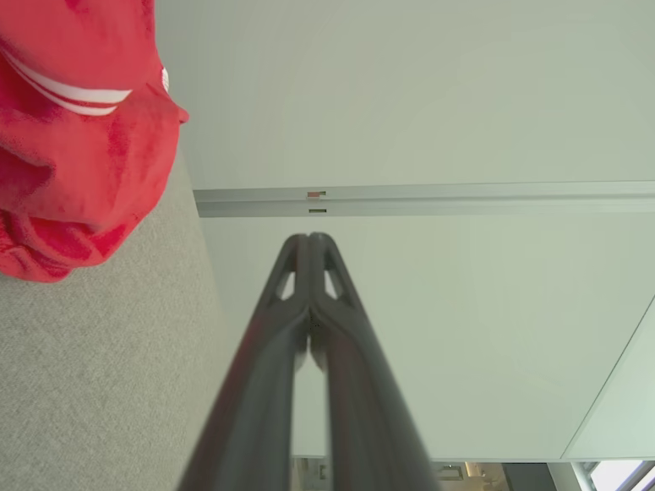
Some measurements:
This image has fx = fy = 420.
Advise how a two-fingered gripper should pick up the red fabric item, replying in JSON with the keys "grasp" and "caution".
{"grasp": "Pinch a raised fold of the fabric between the fingertips, then close firmly and lift slowly.", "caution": "The item is soft and loosely bunched, so it may unfold or trail as it is lifted."}

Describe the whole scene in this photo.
A dark two-fingered gripper reaches into the view from the bottom, with its fingertips together. A crumpled red fabric item with white stripes lies on a speckled grey surface at the left. Large, smooth, pale panels fill most of the rest of the view, separated by a straight pale strip, and a bright area shows at the lower right corner.

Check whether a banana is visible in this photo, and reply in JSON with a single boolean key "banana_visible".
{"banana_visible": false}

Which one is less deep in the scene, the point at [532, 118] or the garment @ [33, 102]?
the garment @ [33, 102]

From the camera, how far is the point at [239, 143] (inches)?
28.2 in

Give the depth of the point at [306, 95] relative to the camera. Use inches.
26.3 in

